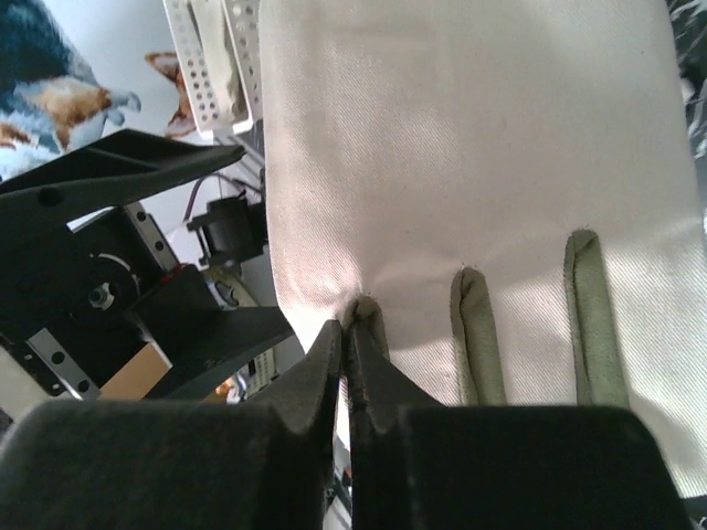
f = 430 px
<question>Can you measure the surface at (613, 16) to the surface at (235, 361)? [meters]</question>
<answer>0.226</answer>
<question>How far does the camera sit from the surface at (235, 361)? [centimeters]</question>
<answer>23.9</answer>
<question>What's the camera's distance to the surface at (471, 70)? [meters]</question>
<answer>0.151</answer>
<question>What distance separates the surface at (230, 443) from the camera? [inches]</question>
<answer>1.2</answer>
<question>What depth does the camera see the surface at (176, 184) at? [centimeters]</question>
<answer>19.3</answer>
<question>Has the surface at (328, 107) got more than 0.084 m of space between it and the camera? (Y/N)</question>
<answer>Y</answer>
